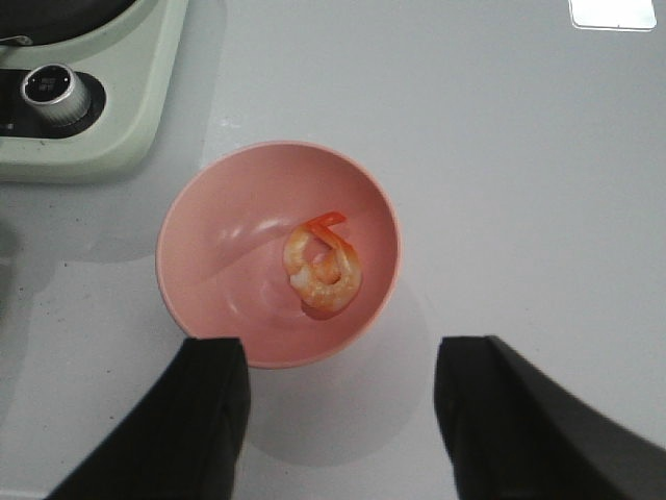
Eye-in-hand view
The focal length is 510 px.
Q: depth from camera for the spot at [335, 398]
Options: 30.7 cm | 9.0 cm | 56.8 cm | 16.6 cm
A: 30.7 cm
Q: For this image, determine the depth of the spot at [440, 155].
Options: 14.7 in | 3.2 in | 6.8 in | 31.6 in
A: 14.7 in
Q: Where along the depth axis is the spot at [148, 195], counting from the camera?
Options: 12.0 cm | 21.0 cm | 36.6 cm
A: 36.6 cm
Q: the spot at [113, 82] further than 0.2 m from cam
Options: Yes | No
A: Yes
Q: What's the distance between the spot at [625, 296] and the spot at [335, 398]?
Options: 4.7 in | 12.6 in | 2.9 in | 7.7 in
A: 7.7 in
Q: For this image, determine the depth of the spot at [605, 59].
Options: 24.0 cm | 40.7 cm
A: 40.7 cm
